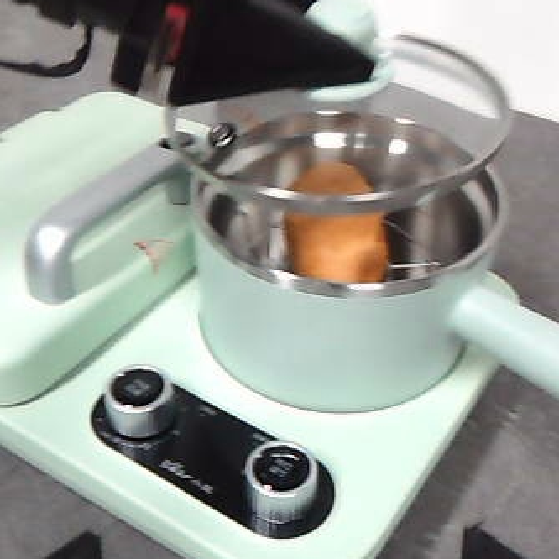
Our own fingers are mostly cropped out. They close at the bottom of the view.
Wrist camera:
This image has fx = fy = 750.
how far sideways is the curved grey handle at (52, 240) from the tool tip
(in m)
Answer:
In the left-right direction, the curved grey handle at (52, 240) is displaced from the claw by 0.114 metres to the left.
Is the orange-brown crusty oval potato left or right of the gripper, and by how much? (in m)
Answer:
Centering the tool tip on the orange-brown crusty oval potato calls for a sideways translation of 0.024 metres to the right.
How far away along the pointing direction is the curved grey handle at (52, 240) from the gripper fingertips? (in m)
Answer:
The gripper's remaining advance to be level with the curved grey handle at (52, 240) is 0.272 metres.
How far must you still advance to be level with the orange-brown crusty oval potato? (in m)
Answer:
Depth-wise, along the approach, the orange-brown crusty oval potato lies in front of the fingers by 0.259 metres.
